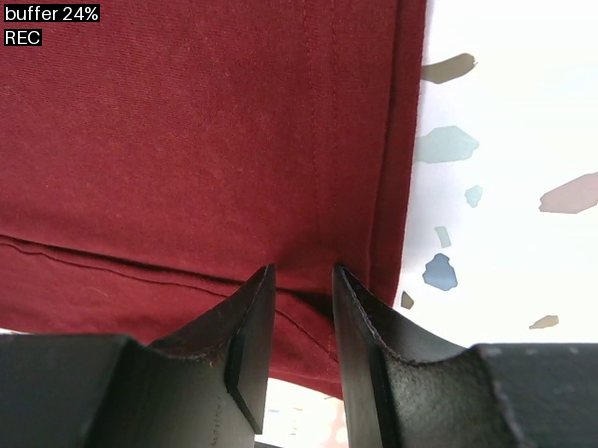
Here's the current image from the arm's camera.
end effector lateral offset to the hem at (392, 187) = right by 2.7 cm
